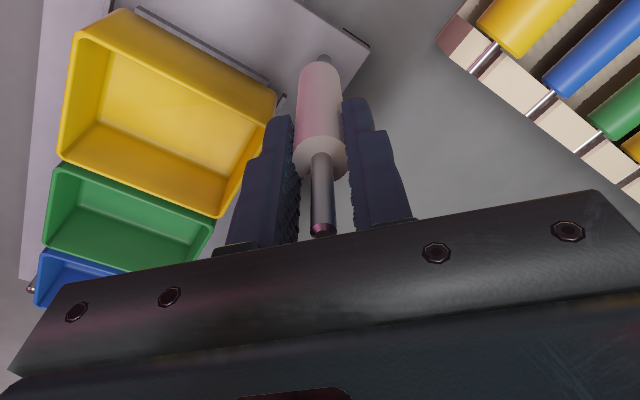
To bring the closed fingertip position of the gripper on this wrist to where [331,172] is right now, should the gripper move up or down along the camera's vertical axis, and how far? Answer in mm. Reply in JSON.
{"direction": "down", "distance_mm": 21}

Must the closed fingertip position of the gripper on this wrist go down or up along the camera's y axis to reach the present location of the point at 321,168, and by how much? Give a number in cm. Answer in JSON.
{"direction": "down", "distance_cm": 2.0}

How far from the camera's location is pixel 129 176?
21.6 centimetres

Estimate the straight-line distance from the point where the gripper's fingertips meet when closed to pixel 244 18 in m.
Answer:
0.097

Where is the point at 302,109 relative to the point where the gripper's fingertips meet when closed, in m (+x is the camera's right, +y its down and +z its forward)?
(-0.008, -0.007, -0.004)

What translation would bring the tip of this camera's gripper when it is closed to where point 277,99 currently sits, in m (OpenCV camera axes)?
(-0.028, -0.035, 0.080)

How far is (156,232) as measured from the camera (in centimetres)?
30.2

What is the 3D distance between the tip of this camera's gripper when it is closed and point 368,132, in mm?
37

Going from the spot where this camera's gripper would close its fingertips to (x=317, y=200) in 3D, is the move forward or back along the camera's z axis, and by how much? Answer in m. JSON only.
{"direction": "back", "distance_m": 0.042}

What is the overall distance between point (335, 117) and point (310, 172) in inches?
0.95

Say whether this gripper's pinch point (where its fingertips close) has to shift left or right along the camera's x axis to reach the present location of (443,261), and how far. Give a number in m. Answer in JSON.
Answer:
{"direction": "right", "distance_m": 0.020}

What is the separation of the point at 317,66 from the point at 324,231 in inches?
4.19

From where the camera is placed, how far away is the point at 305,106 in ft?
0.476

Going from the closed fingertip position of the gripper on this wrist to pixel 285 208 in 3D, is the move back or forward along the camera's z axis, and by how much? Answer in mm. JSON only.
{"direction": "back", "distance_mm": 41}

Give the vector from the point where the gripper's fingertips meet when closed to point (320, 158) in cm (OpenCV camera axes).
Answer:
(0.0, 1.6, -2.5)

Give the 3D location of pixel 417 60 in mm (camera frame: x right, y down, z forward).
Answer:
(63, -91, 226)

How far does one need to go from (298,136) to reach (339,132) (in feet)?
0.051

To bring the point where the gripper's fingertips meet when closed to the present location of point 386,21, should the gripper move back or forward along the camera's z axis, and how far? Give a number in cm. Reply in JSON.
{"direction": "forward", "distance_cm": 6.1}

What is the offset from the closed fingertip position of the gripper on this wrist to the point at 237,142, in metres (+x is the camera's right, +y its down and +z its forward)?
(-0.058, -0.010, 0.096)

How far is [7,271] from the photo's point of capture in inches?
14.18
